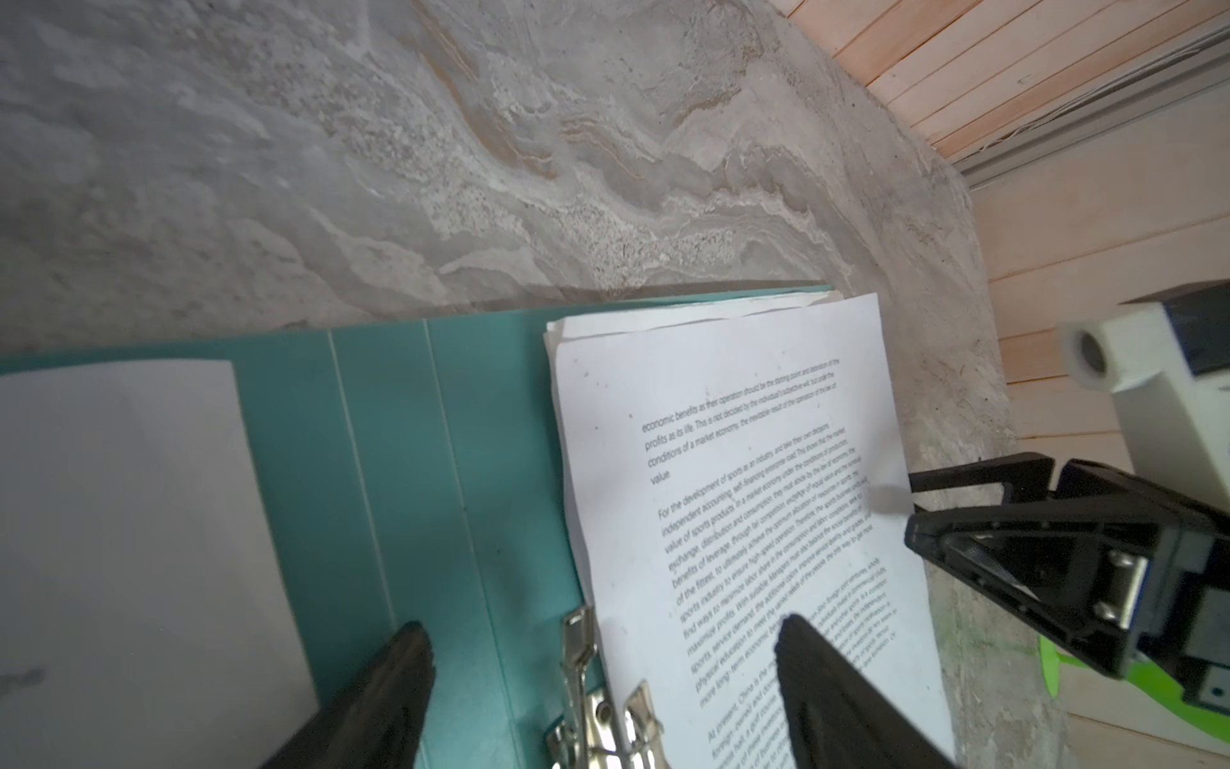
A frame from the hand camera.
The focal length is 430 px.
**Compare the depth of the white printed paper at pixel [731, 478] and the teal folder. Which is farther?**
white printed paper

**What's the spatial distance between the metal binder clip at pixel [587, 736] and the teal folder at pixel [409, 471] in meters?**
0.081

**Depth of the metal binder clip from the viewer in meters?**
0.115

